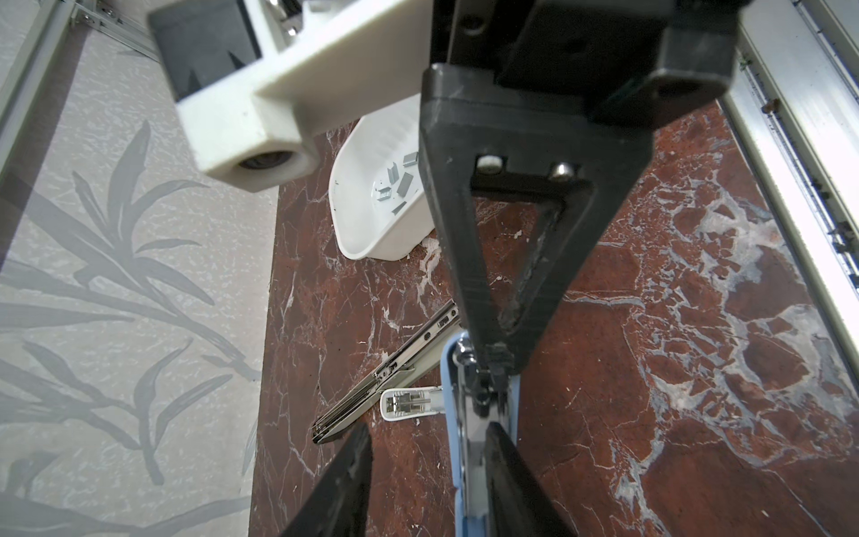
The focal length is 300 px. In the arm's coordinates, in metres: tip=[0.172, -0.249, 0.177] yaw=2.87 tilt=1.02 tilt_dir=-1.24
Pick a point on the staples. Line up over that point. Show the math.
Staples: pixel (406, 184)
Going straight down, the gripper lands at: (457, 433)
Gap right in the image ~ -0.174 m
Gap up in the image ~ 0.232 m
Image right, in the arm's axes = (cos(yaw), sin(yaw)) = (cos(2.87), sin(2.87)) = (-0.963, 0.268)
Image up, in the arm's axes = (-sin(yaw), cos(yaw)) = (-0.268, -0.963)
Move = gap right * image right + gap up * image up = -0.174 * (-0.963, 0.268) + 0.232 * (-0.268, -0.963) = (0.105, -0.270) m
Target = tip + move = (0.172, -0.249) + (0.105, -0.270) = (0.277, -0.519) m
Distance to move = sqrt(0.105**2 + (-0.270)**2) = 0.290 m
Lined up before moving (within 0.02 m)? 0.290 >= 0.02, so no
